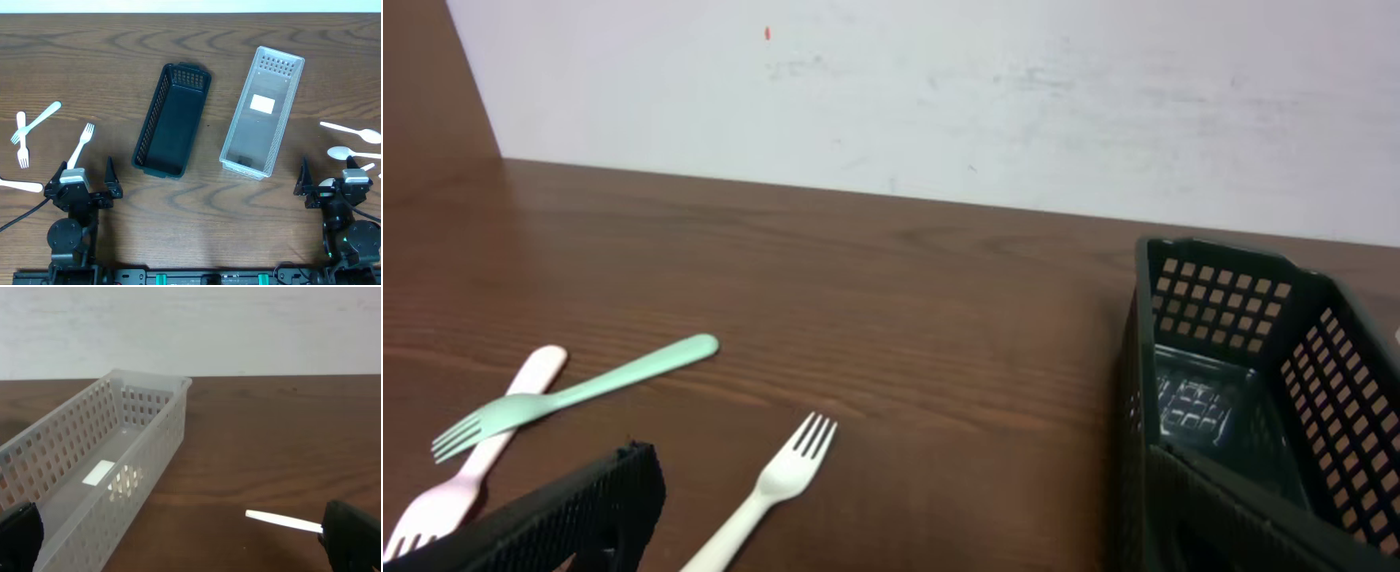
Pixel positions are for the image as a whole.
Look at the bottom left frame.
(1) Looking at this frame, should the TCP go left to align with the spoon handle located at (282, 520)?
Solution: Nope.
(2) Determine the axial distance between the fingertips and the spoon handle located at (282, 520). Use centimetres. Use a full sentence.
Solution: The along-axis distance from the fingertips to the spoon handle located at (282, 520) works out to 16.1 cm.
